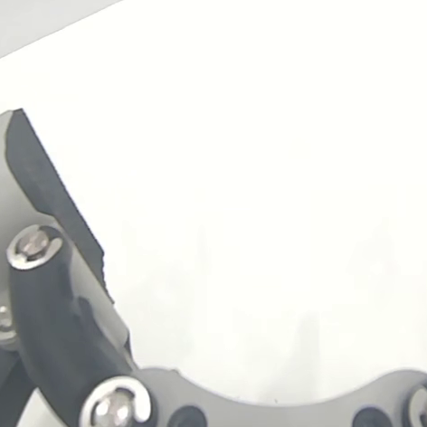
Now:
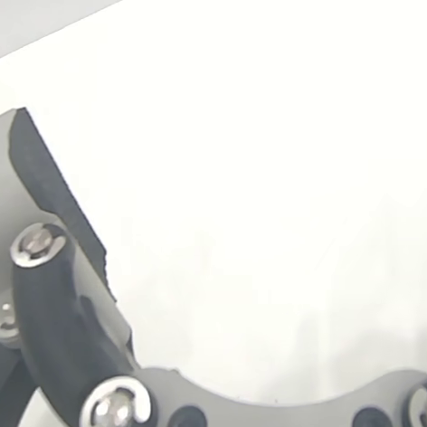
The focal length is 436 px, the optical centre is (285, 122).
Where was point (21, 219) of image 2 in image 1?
[17, 221]
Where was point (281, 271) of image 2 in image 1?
[280, 272]
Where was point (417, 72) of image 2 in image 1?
[416, 73]
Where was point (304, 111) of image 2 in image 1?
[303, 112]
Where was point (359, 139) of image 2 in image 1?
[358, 140]
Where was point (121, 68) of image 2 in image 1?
[120, 69]
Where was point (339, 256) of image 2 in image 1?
[338, 257]
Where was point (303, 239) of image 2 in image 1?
[302, 240]
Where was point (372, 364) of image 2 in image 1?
[370, 365]
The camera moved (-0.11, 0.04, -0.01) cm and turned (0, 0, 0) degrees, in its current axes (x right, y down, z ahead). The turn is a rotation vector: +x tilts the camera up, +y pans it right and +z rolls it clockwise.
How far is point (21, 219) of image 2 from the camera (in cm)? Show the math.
Same point in image 1: (17, 221)
Lens distortion: too large to triangulate
Depth ≈ 8.4 cm
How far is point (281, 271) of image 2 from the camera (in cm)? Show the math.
Same point in image 1: (280, 272)
Lens distortion: small
Without the rotation = (280, 272) rotated by (0, 0, 0) degrees = (280, 272)
Disparity in x = 280 − 281 = -1 px, too small to triangulate
Depth ≈ 27.3 cm
